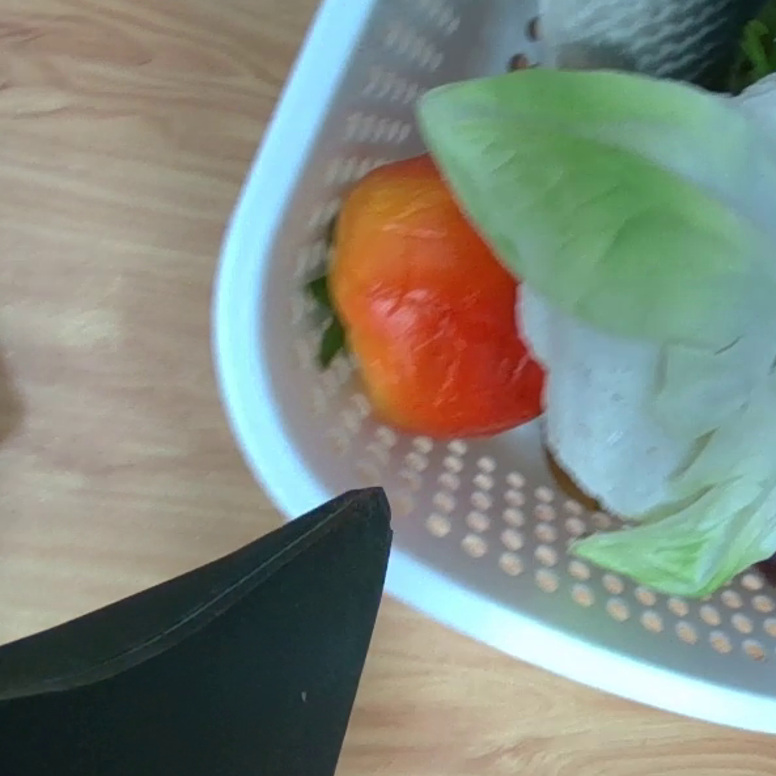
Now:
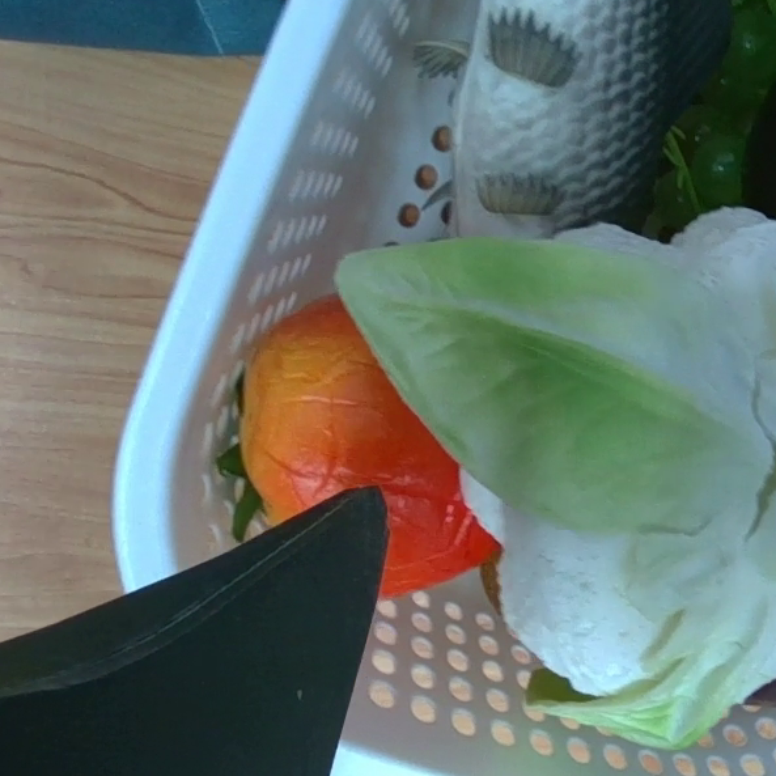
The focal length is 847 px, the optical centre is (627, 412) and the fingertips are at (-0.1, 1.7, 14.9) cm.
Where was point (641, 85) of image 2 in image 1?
out of view
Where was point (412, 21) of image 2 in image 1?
out of view
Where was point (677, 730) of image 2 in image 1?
[703, 574]
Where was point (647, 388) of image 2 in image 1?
[681, 192]
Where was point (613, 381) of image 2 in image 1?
[649, 184]
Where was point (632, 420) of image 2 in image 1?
[666, 225]
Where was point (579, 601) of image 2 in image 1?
[610, 412]
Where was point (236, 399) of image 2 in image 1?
[328, 235]
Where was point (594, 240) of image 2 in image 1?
[654, 82]
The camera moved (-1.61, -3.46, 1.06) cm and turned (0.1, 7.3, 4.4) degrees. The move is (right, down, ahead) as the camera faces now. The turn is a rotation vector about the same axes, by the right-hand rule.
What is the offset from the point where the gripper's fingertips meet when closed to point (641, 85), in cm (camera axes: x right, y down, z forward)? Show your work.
In image 1: out of view, so can't triangulate
Depth ≈ 19.8 cm
Right of the camera = (x - centre x) × depth / focal length = (641 - 627) × 19.8 / 847 = 0.3 cm
Down from the camera = (y - centre y) × depth / focal length = (85 - 412) × 19.8 / 847 = -7.6 cm
Offset = (right, down, depth) - fingertips = (0.3, -7.6, 19.8) - (-0.1, 1.7, 14.9) = (0.4, -9.3, 4.9) cm
Between the fingers? no
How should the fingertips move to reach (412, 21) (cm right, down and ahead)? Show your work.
In image 1: out of view, so can't triangulate
Depth ≈ 20.2 cm
Right of the camera = (x - centre x) × depth / focal length = (412 - 627) × 20.2 / 847 = -5.1 cm
Down from the camera = (y - centre y) × depth / focal length = (21 - 412) × 20.2 / 847 = -9.3 cm
Offset = (right, down, depth) - fingertips = (-5.1, -9.3, 20.2) - (-0.1, 1.7, 14.9) = (-5.0, -11.0, 5.3) cm
Between the fingers? no
